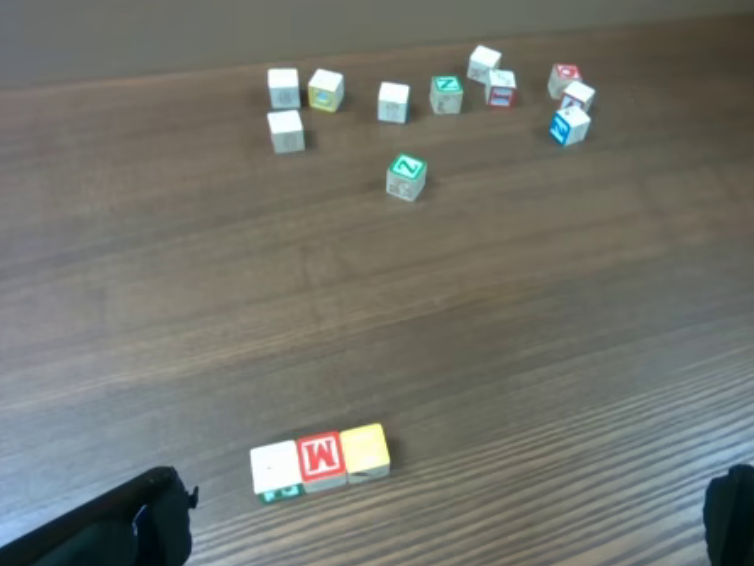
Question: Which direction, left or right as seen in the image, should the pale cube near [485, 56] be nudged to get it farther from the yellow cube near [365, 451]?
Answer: right

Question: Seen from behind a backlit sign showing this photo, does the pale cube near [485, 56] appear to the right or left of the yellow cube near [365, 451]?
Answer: left

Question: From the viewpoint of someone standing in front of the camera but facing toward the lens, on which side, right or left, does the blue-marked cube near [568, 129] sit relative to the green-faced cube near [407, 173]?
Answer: left

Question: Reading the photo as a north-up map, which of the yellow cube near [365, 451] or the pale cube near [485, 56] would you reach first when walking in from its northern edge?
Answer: the pale cube

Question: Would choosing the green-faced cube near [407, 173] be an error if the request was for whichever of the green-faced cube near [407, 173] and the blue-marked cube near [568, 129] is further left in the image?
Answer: no

